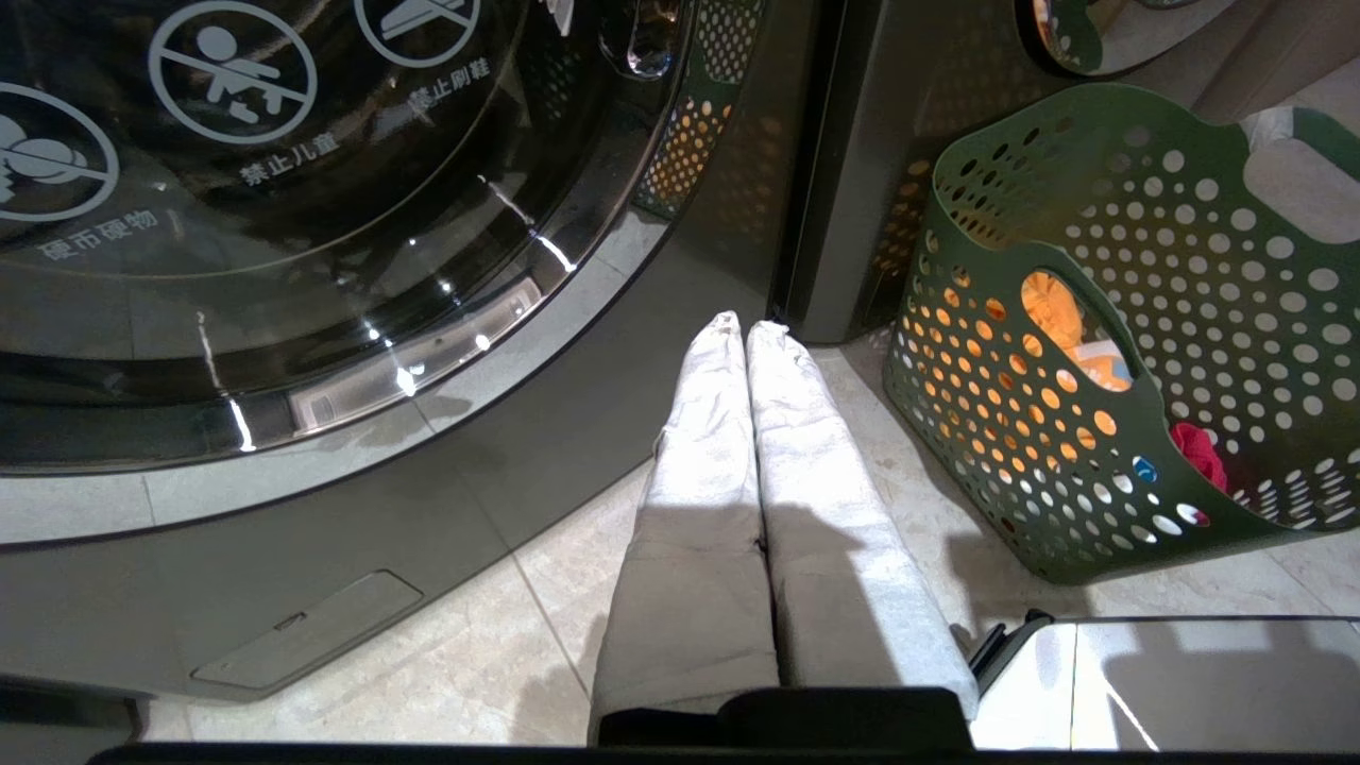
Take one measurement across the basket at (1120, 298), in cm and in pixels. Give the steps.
True size ≈ 43.3 cm
Edges: (1120, 84), (1120, 571)
Size in pixels = 571 - 84 = 487 px
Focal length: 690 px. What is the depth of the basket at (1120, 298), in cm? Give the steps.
Depth = focal length × true size / size in pixels = 690 × 43.3 / 487 = 61.3 cm
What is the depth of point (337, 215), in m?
0.336
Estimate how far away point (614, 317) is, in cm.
52.0
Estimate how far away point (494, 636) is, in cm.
69.7
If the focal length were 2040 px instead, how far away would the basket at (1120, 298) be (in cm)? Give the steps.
Depth = focal length × true size / size in pixels = 2040 × 43.3 / 487 = 181.4 cm
